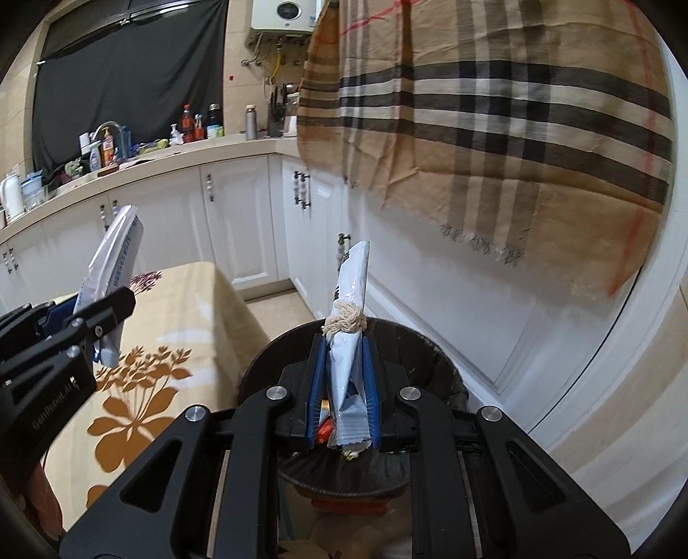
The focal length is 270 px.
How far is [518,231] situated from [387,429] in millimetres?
239

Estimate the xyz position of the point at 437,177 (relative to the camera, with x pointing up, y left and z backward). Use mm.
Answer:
(118, -109, -287)

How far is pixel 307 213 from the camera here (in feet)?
2.88

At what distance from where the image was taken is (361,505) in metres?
0.22

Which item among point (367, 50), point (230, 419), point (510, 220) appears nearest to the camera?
point (230, 419)

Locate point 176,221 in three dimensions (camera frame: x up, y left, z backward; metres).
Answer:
(0.235, 0.716, -0.940)

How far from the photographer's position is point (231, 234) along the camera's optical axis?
1.10 m

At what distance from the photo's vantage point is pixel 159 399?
18.1 centimetres

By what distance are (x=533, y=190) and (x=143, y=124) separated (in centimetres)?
181.5

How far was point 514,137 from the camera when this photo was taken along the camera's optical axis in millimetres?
185

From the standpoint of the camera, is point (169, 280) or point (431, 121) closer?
point (431, 121)

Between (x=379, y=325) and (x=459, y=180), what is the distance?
0.24 metres

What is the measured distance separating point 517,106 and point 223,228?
1136 millimetres

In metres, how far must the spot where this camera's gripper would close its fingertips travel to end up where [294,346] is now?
0.27

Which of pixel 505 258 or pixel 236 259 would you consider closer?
pixel 505 258

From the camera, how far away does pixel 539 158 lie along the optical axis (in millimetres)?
173

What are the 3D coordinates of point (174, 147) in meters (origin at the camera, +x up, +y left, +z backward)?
(0.761, 1.003, -1.183)

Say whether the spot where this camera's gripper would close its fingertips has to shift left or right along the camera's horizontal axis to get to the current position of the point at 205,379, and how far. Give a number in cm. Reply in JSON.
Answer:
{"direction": "left", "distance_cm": 13.1}

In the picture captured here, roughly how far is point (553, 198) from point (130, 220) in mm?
333

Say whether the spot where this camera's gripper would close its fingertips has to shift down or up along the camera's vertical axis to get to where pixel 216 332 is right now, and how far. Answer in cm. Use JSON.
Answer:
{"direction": "down", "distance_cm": 2.6}

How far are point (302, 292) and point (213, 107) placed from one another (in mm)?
1245

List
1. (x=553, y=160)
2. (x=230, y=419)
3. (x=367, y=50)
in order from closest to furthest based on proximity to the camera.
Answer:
(x=230, y=419) → (x=553, y=160) → (x=367, y=50)

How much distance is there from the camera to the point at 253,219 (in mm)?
1117

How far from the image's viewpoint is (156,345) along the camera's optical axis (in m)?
0.24

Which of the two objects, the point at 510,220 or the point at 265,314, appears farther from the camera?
the point at 265,314

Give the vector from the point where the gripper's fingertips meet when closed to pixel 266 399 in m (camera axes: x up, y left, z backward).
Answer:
(-0.001, 0.026, 0.056)

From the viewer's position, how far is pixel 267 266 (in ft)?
4.17
